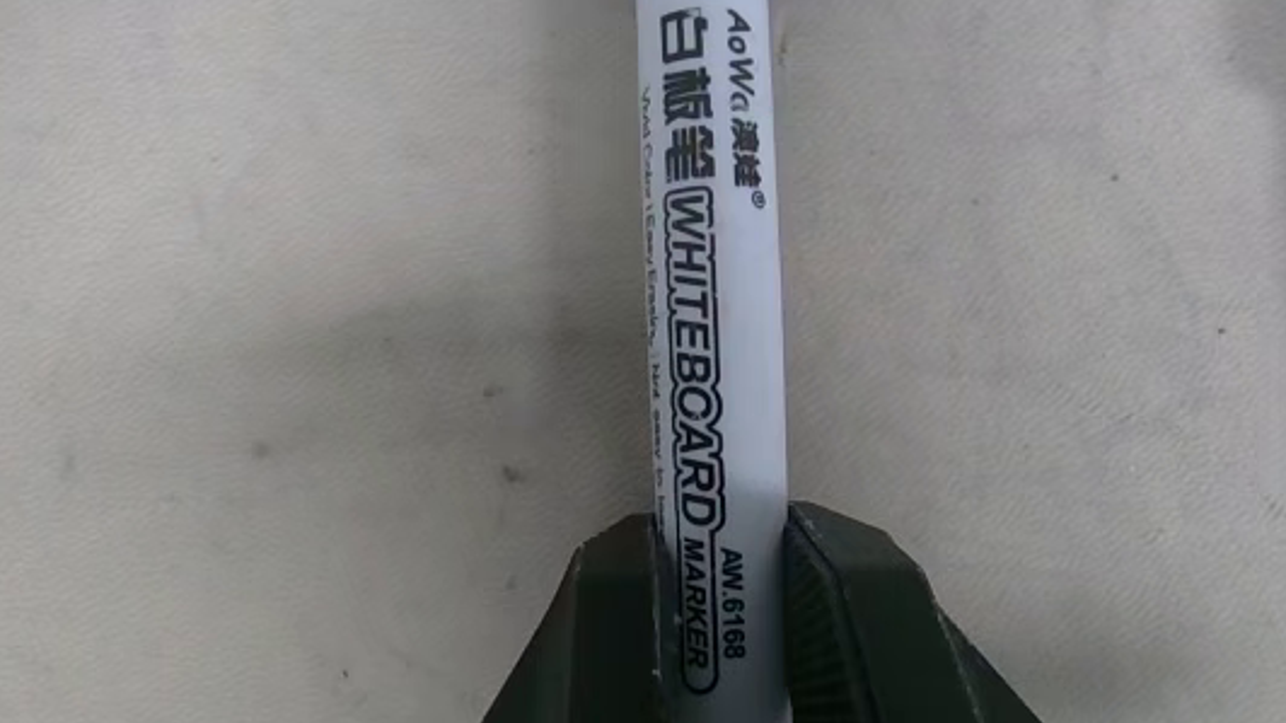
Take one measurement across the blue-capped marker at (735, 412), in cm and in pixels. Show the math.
Actual size ≈ 1.3 cm
Endpoints: (652, 416), (785, 410)
Apparent size = √((785 - 652)² + (416 - 410)²) = 133 px
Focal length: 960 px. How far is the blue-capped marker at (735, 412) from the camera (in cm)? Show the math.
Depth = focal length × actual size / apparent size = 960 × 1.3 / 133 = 9.4 cm
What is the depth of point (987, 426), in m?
0.105
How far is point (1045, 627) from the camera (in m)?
0.105
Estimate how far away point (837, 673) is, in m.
0.071
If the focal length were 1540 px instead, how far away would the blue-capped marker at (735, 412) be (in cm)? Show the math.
Depth = focal length × actual size / apparent size = 1540 × 1.3 / 133 = 15.1 cm
